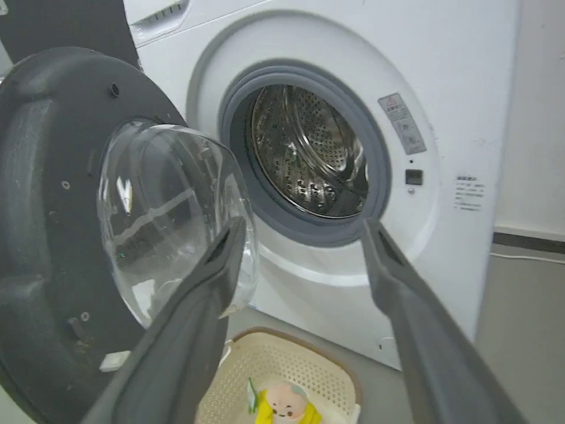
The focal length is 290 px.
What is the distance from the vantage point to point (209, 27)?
1.409 feet

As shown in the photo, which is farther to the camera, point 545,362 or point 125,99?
point 545,362

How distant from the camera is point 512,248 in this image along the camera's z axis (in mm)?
846

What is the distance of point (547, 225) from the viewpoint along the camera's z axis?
769 mm

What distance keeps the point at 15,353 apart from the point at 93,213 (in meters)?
0.113

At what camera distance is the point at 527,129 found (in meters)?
0.684

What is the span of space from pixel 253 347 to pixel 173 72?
1.916ft

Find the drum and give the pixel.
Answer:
(309, 153)

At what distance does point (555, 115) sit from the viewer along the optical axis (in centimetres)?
63.7

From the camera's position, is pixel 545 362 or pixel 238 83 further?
pixel 545 362

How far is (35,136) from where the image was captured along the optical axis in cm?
21.7

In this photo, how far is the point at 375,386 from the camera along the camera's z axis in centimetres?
61.9

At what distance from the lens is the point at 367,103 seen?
1.199ft

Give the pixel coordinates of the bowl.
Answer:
(168,206)

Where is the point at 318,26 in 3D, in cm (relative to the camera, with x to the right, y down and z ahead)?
(4.4, -23.0, 34.9)

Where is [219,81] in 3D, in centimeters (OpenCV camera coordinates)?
(-10.8, -22.3, 49.5)

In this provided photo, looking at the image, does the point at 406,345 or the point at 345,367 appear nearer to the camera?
the point at 406,345

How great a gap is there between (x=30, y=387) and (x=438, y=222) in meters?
0.433

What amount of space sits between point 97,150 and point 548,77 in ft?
2.920
